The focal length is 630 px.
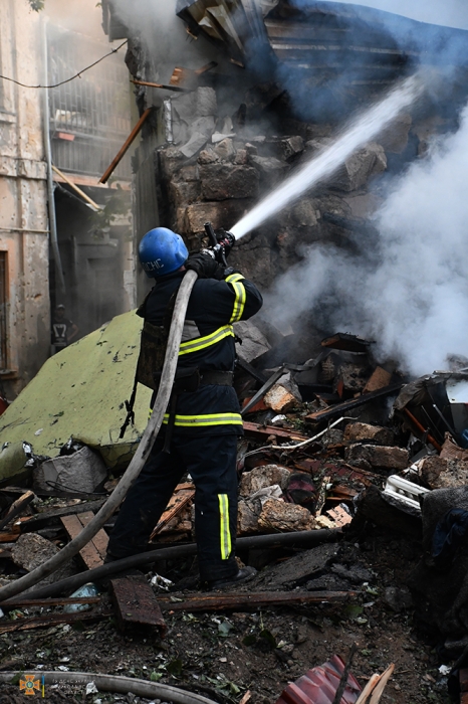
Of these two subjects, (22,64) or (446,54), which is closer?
(446,54)

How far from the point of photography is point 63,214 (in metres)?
16.2

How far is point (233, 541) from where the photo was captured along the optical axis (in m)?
3.51

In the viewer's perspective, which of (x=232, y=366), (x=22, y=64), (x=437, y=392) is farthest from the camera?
(x=22, y=64)

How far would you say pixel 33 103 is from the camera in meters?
13.4

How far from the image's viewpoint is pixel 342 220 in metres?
6.99

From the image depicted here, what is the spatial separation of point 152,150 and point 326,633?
23.3 ft

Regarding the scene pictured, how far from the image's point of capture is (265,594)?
308cm

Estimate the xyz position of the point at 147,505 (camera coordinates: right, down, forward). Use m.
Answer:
(-0.51, 0.90, 3.71)

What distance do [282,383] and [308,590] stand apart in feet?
11.0

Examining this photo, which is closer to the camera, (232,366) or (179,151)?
(232,366)

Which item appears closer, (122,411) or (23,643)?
(23,643)

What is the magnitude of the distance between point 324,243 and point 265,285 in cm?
83

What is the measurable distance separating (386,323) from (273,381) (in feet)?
4.27

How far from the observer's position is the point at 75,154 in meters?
15.6

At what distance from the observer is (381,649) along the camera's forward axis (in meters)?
2.81

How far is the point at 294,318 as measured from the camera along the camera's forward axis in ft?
23.1

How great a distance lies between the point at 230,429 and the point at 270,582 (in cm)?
85

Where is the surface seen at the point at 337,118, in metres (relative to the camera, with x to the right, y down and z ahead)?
(1.22, -2.74, 7.39)

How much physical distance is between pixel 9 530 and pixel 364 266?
4.42 meters

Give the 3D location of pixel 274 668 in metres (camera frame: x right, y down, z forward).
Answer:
(0.17, 1.35, 2.69)

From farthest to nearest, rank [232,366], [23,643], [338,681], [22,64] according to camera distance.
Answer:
[22,64] → [232,366] → [23,643] → [338,681]

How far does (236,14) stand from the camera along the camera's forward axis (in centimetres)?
693
